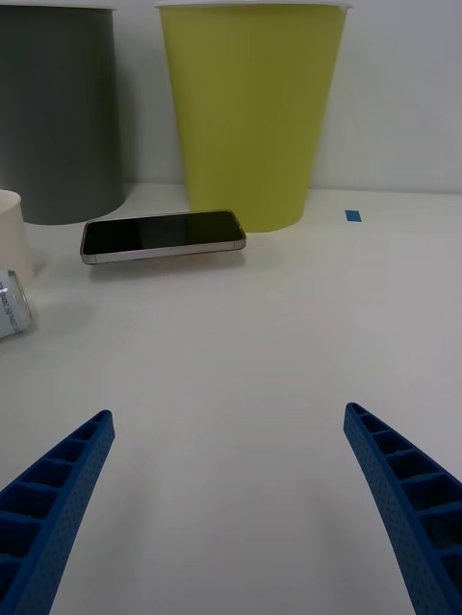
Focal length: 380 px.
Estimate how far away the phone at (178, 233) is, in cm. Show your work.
True span ≈ 16.0 cm
Edge pixels: (81, 244), (239, 227)
Apparent span = √((239 − 81)² + (244 − 227)²) = 159 px
Distance = focal length × true span ÷ apparent span = 380 × 16.0 ÷ 159 = 38.2 cm
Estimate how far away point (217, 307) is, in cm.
34.9
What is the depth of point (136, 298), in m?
0.360
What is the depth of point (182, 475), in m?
0.219
